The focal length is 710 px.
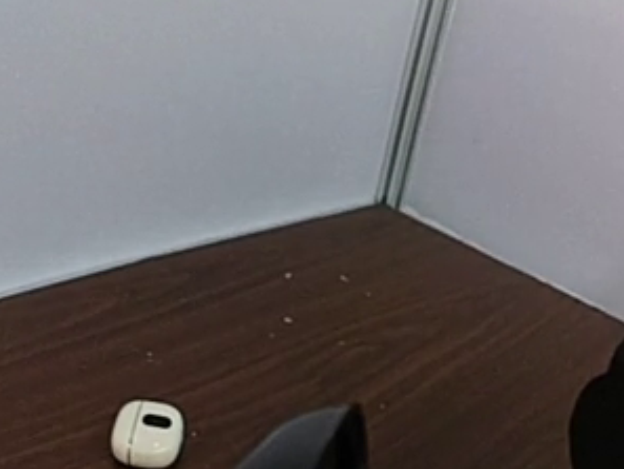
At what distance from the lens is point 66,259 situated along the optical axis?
2.156ft

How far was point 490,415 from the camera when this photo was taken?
0.534m

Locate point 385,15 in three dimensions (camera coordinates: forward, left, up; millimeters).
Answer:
(862, -86, 275)

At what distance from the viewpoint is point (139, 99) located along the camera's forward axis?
658 mm

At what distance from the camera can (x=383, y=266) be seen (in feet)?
2.507

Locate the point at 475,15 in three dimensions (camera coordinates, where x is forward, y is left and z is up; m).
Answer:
(0.876, -0.205, 0.287)

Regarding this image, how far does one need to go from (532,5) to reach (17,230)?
63.6 centimetres

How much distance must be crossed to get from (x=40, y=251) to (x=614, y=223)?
0.630m

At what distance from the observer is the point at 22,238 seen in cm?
61.3

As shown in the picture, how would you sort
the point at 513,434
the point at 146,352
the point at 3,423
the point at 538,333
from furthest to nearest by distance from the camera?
the point at 538,333
the point at 146,352
the point at 513,434
the point at 3,423

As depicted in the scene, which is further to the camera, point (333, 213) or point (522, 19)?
point (333, 213)

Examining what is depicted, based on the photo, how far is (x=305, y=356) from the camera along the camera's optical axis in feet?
1.898

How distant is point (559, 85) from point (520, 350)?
354mm

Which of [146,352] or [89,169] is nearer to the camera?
[146,352]

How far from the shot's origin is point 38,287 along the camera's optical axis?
2.046 ft

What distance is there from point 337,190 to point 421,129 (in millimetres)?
148

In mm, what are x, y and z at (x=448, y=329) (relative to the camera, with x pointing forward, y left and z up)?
(656, -129, -89)

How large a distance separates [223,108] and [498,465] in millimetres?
456

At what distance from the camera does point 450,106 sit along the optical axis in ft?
3.035

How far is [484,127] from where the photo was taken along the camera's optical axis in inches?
35.23

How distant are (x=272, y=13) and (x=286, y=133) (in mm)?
148

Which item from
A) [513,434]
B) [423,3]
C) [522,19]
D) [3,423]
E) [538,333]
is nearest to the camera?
[3,423]

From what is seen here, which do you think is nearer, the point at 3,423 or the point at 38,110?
the point at 3,423
